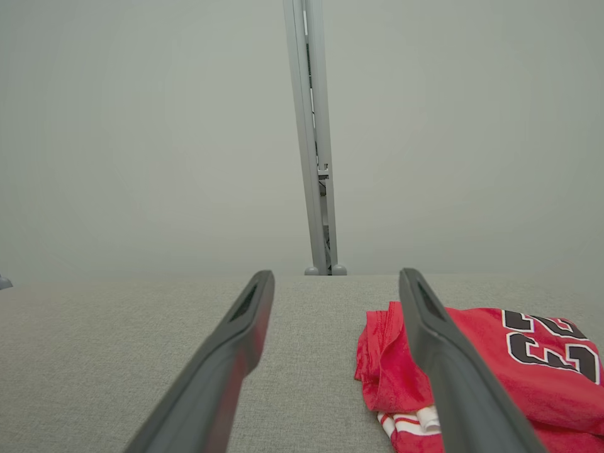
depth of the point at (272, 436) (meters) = 0.240
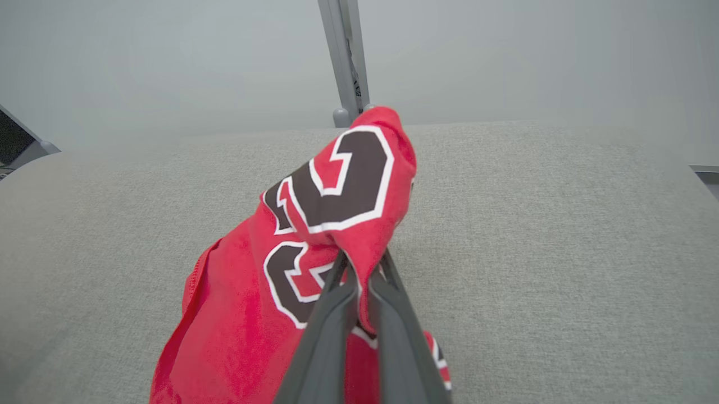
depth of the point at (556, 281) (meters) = 0.205
